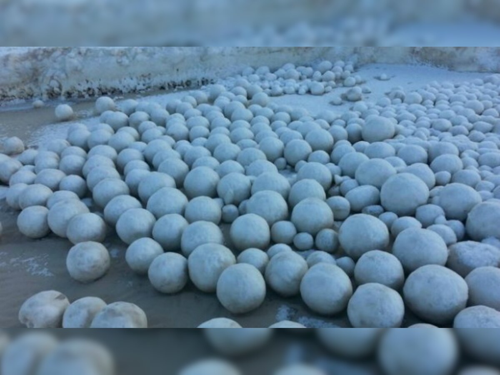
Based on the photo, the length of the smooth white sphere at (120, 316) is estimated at 0.9ft.
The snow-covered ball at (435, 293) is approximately 1.2ft in width.
